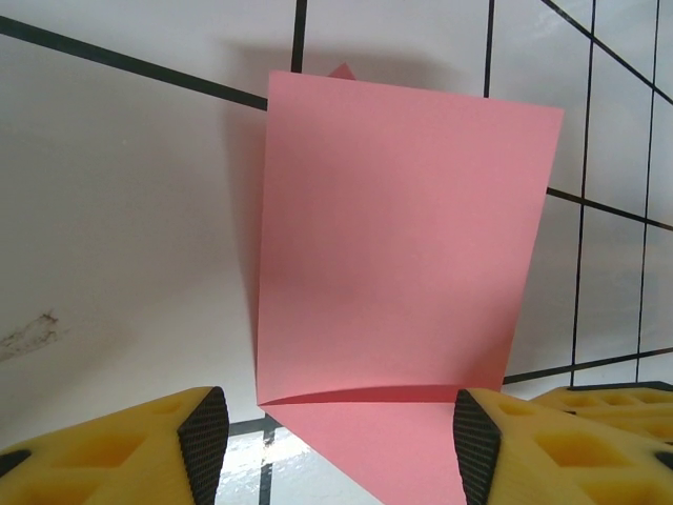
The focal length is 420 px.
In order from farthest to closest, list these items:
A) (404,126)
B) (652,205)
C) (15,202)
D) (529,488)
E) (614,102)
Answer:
(652,205), (614,102), (404,126), (15,202), (529,488)

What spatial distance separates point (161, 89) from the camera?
0.365ft

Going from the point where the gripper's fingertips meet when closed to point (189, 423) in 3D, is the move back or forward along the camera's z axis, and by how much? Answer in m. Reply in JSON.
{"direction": "back", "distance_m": 0.019}

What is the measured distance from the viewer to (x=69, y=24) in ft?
0.325

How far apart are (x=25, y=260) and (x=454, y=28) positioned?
179 mm

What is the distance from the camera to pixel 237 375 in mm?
126

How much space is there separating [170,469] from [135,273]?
2.26 inches

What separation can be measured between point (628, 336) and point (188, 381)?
1.006 feet

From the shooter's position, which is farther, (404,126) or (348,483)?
(348,483)

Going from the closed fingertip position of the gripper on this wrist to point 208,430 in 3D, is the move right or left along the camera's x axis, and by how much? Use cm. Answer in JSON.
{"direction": "left", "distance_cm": 2.7}

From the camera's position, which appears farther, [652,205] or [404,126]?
[652,205]

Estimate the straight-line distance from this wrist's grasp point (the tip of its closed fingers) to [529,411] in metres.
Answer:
0.039

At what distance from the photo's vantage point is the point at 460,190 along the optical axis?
0.423 ft

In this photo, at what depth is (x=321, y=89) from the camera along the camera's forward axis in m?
0.112

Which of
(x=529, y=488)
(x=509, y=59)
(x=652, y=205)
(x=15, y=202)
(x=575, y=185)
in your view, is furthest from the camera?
(x=652, y=205)

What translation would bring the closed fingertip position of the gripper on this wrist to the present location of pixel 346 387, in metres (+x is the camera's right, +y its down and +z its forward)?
(0.003, 0.010, 0.044)

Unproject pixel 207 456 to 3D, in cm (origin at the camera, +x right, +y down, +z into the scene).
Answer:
(-2.6, 4.1, 8.5)

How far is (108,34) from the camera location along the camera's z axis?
104 millimetres

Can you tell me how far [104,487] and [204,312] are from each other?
65mm

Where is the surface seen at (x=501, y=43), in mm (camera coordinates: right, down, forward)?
(80, -101, 198)

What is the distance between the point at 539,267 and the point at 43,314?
0.718 feet

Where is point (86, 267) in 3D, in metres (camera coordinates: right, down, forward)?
(-0.061, 0.003, 0.102)

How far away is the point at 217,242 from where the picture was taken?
0.397ft

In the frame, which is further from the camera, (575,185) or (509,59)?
(575,185)

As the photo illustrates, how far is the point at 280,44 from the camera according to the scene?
0.430 feet

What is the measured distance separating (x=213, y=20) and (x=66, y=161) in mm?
57

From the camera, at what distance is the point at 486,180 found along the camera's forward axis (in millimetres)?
130
